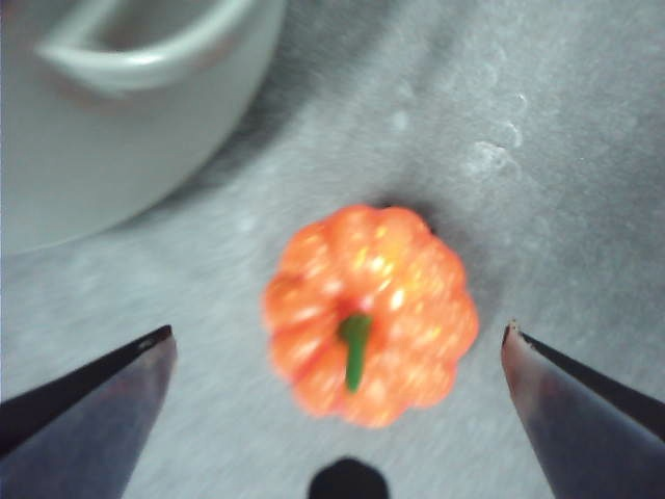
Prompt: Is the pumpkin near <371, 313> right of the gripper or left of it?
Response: right

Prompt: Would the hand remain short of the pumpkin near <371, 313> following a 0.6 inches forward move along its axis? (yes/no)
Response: yes

